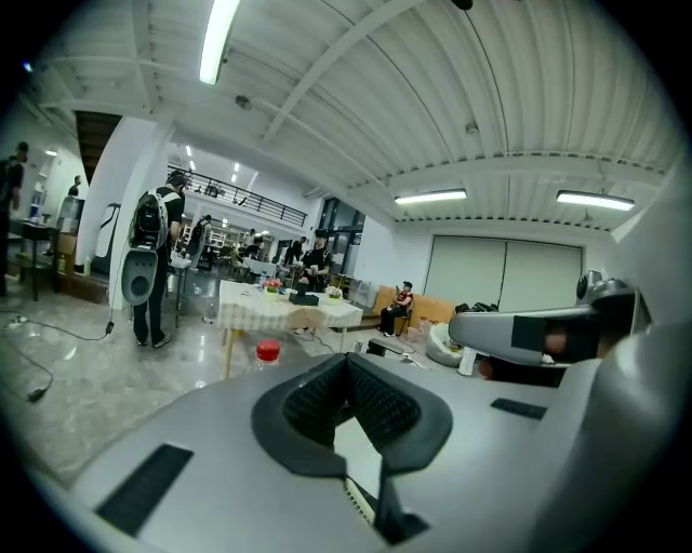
Depth reading at the spot at [383, 278] (m)?
=> ~4.73m.
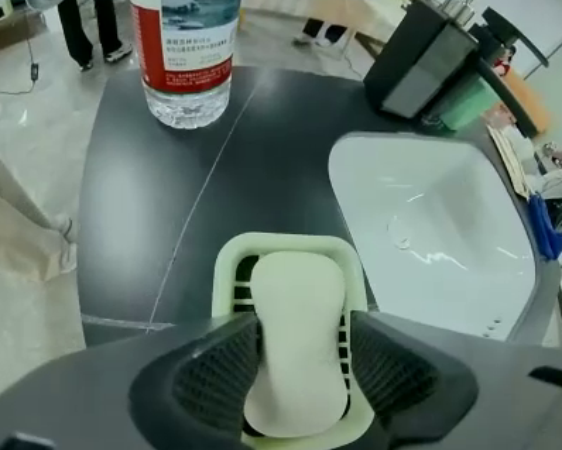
Depth reading at the spot at [148, 199] (m)?
=> ~0.13m.
